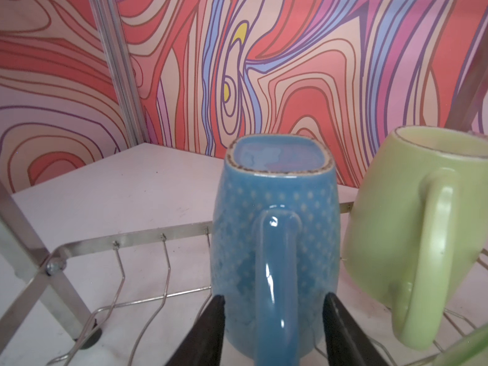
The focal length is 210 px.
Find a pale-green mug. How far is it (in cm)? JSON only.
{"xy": [426, 207], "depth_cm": 10.6}
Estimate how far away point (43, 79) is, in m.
0.386
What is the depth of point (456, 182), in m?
0.103
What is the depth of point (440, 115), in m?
0.333
